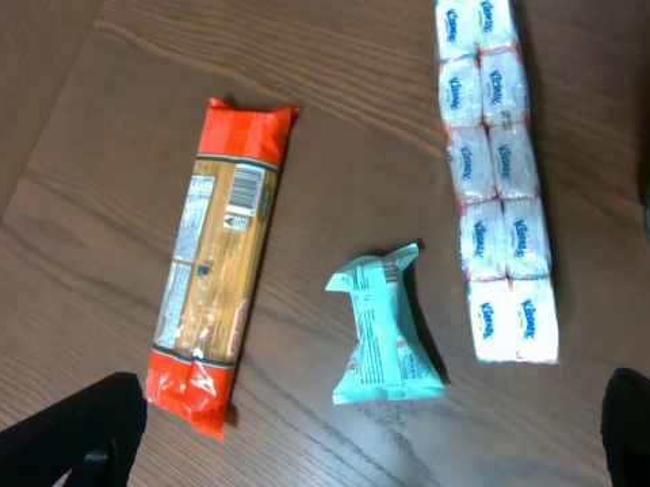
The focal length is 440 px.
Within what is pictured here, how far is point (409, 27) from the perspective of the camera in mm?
401

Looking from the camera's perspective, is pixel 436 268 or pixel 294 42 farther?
pixel 294 42

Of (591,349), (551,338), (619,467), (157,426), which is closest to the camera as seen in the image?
(619,467)

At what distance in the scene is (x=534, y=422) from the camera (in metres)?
0.325

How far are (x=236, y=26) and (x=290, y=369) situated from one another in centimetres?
35.3

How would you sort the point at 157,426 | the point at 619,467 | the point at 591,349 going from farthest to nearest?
the point at 157,426 → the point at 591,349 → the point at 619,467

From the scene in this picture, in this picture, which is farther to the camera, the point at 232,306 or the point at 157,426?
the point at 157,426

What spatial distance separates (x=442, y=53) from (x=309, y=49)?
0.529 feet

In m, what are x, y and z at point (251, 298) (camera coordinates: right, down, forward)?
(-0.068, 0.051, 0.414)

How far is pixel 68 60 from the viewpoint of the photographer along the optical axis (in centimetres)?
52.5

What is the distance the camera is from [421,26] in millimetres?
398

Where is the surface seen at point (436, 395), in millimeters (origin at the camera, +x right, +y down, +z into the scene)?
(88, 119, 339)

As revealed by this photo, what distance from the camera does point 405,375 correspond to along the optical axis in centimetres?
33.0

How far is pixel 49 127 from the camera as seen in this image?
529mm

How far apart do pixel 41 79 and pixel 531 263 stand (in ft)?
1.792

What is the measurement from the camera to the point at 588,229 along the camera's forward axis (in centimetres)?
33.1

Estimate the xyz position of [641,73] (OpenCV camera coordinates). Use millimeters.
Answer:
(251, -135, 333)

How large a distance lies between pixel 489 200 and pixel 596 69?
0.545ft

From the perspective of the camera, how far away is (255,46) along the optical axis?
453mm

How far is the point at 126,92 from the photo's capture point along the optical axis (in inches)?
19.62

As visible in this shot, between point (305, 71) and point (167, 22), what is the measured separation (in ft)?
0.610

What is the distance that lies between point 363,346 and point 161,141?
12.16 inches

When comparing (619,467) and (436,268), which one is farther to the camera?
(436,268)
